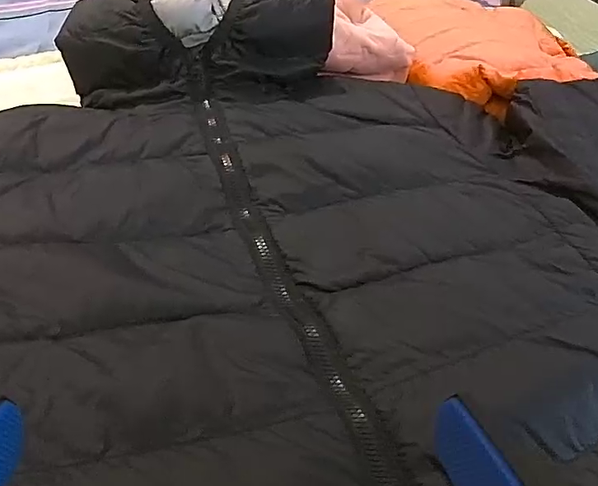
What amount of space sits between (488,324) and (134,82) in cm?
31.3

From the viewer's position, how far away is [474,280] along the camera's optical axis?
27.5 centimetres

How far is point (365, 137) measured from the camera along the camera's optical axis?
0.369 m

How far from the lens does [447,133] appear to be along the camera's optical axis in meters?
0.398

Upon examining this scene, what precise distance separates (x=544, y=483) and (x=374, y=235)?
23.0 centimetres

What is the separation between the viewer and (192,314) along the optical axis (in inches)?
9.55

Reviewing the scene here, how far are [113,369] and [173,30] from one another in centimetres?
27.6

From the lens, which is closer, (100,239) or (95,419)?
(95,419)

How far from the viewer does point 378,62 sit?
17.74 inches

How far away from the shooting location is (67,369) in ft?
0.650

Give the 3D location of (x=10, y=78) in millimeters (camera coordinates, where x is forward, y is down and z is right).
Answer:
(612, -242, -405)

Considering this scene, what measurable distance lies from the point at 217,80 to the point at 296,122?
0.072 metres

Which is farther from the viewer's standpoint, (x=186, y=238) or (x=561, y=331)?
(x=186, y=238)

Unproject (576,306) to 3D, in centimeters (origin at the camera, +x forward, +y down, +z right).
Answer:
(26.1, 3.5, 16.3)

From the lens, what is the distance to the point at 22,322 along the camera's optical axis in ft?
0.703

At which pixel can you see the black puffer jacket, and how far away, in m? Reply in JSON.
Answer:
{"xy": [194, 324], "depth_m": 0.234}

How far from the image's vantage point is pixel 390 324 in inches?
9.85

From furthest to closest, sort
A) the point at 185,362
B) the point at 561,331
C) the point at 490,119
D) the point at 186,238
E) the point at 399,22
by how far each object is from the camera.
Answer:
the point at 399,22, the point at 490,119, the point at 186,238, the point at 561,331, the point at 185,362
